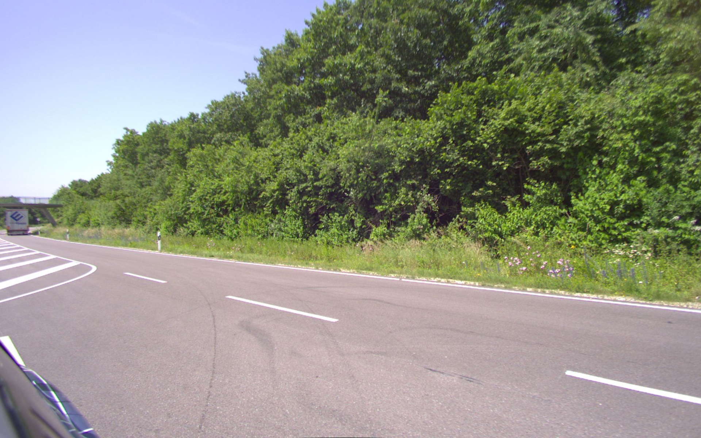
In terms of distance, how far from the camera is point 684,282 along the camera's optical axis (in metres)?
7.64

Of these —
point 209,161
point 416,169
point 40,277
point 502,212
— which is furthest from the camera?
point 209,161

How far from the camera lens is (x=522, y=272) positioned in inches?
382

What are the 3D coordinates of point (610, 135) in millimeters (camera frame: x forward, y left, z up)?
(10499, -7642, 2292)

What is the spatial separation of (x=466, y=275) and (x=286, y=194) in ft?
45.6

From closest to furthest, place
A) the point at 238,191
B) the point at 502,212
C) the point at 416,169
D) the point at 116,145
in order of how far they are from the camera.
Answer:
1. the point at 502,212
2. the point at 416,169
3. the point at 238,191
4. the point at 116,145

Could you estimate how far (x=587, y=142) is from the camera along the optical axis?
10933 mm

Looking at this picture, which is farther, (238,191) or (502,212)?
(238,191)

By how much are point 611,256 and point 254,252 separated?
14.4 metres

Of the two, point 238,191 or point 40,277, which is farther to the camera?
point 238,191

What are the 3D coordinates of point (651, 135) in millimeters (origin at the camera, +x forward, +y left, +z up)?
(9779, -8214, 2159)

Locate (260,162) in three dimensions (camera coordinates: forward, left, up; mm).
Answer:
(24259, 5633, 3568)

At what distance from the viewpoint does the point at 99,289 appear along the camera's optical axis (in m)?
8.56

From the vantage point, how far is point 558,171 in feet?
43.5

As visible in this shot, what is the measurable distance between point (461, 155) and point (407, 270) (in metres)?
5.00

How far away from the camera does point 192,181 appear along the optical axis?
26.5 m

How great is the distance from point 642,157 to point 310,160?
43.7 ft

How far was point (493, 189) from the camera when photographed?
13.2 metres

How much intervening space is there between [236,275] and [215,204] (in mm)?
15501

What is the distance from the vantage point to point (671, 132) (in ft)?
31.1

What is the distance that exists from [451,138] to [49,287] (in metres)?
12.9

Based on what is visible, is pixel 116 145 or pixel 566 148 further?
pixel 116 145

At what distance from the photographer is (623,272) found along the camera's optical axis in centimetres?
836
